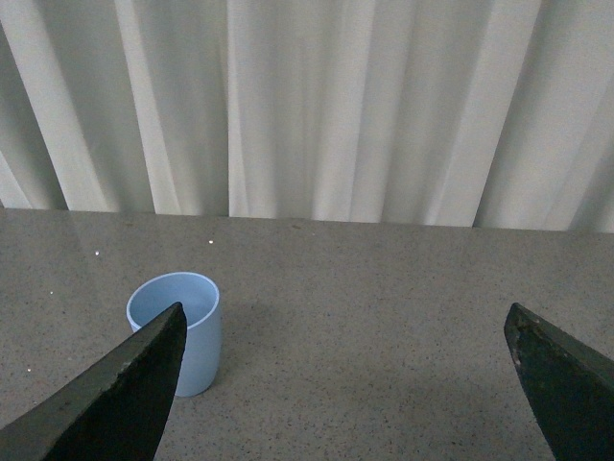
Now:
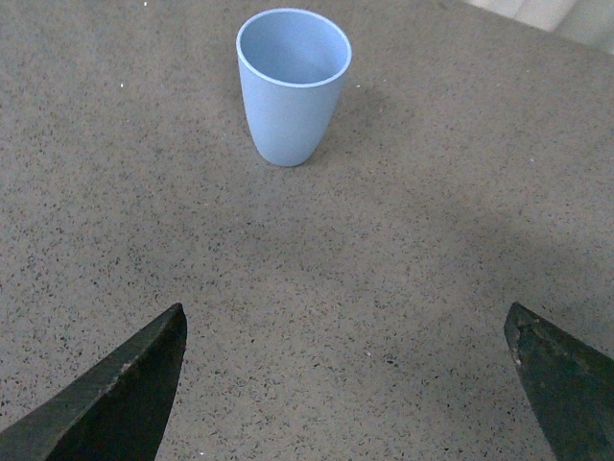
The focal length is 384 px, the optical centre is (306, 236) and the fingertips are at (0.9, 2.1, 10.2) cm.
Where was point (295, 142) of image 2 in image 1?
[196, 372]
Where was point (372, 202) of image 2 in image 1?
[278, 400]
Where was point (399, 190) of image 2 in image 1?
[299, 381]
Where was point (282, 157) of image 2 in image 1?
[189, 389]
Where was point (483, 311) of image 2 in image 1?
out of view
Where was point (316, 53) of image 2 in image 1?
[196, 297]
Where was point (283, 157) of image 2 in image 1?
[189, 387]
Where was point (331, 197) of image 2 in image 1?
[241, 409]
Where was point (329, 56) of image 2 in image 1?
[206, 295]
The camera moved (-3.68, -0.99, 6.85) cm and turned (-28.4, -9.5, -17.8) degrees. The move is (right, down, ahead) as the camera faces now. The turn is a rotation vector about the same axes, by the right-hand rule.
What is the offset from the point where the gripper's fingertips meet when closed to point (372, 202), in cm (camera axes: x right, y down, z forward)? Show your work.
Match in image 1: (278, 400)
Lens distortion: small
Without the rotation = (278, 400) rotated by (28.4, 9.5, 17.8) degrees = (325, 197)
Parallax in x = 325 − 372 = -47 px
Pixels from centre = 325 − 306 = 19 px
Depth = (focal length × move right − pixels from centre × move ahead) / parallax = (384 × (-3.68) − 19 × 6.85) / (-47) = (-1413.12 − 130.15) / (-47) = -1543.27 / (-47) = 32.8 cm
Right of the camera = (x − centre x) × depth / focal length = (372 − 306) × 32.8 / 384 = 5.6 cm
Down from the camera = (y − centre y) × depth / focal length = (202 − 236) × 32.8 / 384 = -2.9 cm
From the fingertips = (right, down, depth) − fingertips = (5.6, -2.9, 32.8) − (0.9, 2.1, 10.2) = (4.7, -5.0, 22.6) cm
If I closed now, would that point be between the fingertips? no
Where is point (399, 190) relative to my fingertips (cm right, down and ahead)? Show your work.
Match in image 1: (299, 381)
Lens distortion: small
Without the rotation = (299, 381) rotated by (28.4, 9.5, 17.8) degrees = (349, 188)
Parallax in x = 349 − 399 = -50 px
Pixels from centre = 349 − 306 = 43 px
Depth = (focal length × move right − pixels from centre × move ahead) / parallax = (384 × (-3.68) − 43 × 6.85) / (-50) = (-1413.12 − 294.55) / (-50) = -1707.67 / (-50) = 34.2 cm
Right of the camera = (x − centre x) × depth / focal length = (399 − 306) × 34.2 / 384 = 8.3 cm
Down from the camera = (y − centre y) × depth / focal length = (190 − 236) × 34.2 / 384 = -4.1 cm
From the fingertips = (right, down, depth) − fingertips = (8.3, -4.1, 34.2) − (0.9, 2.1, 10.2) = (7.4, -6.2, 24.0) cm
If I closed now, would that point be between the fingertips? no
